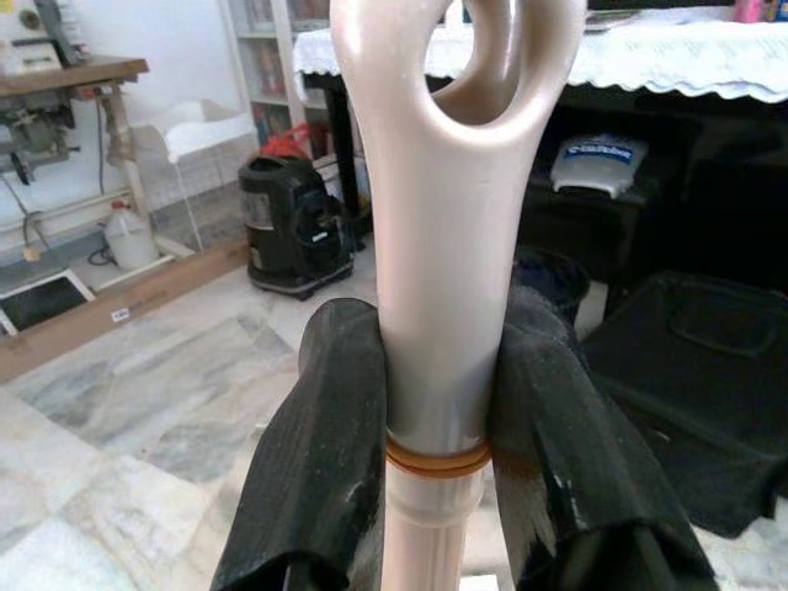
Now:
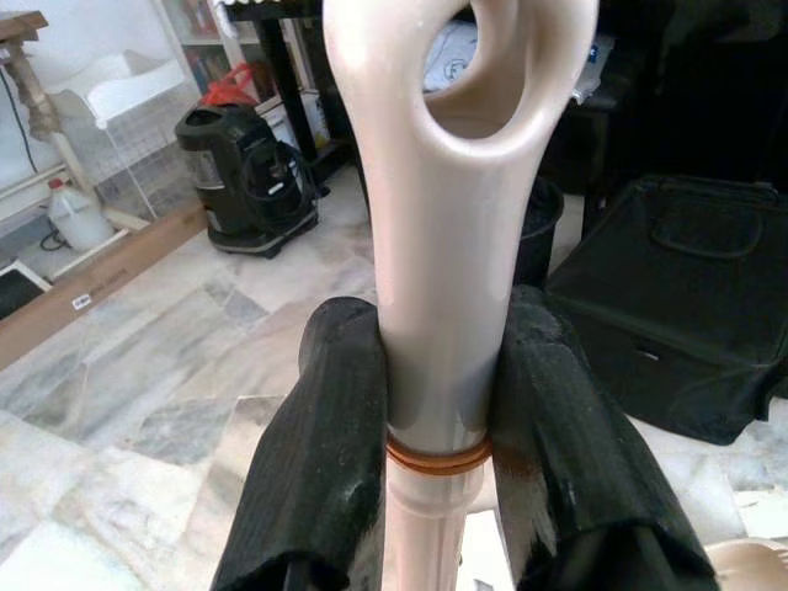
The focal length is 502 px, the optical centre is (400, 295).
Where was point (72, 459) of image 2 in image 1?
[88, 462]
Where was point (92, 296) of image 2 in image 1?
[131, 311]
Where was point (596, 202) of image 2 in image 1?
[619, 291]
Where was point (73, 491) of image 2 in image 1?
[84, 493]
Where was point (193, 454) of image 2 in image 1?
[206, 474]
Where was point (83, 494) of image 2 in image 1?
[94, 496]
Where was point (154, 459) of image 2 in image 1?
[167, 473]
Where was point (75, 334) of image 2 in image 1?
[109, 344]
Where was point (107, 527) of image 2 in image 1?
[113, 532]
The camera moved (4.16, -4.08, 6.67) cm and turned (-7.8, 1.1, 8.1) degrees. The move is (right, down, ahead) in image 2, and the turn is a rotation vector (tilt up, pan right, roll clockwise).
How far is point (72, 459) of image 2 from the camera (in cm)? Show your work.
In image 1: (88, 462)
Lens distortion: small
Without the rotation = (88, 462) rotated by (7.8, -1.1, -8.1) degrees = (109, 432)
Shift in x = 109 - 72 = 37 px
Pixels from centre = 109 - 400 = -291 px
Depth = (focal length · move right - pixels from centre · move ahead) / shift = (502 · 4.16 - (-291) · 6.67) / 37 = (2088.32 - (-1940.97)) / 37 = 4029.29 / 37 = 108.9 cm
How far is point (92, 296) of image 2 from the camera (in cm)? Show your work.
In image 1: (131, 311)
Lens distortion: small
Without the rotation = (131, 311) rotated by (7.8, -1.1, -8.1) degrees = (119, 281)
Shift in x = 119 - 92 = 27 px
Pixels from centre = 119 - 400 = -281 px
Depth = (focal length · move right - pixels from centre · move ahead) / shift = (502 · 4.16 - (-281) · 6.67) / 27 = (2088.32 - (-1874.27)) / 27 = 3962.59 / 27 = 146.8 cm
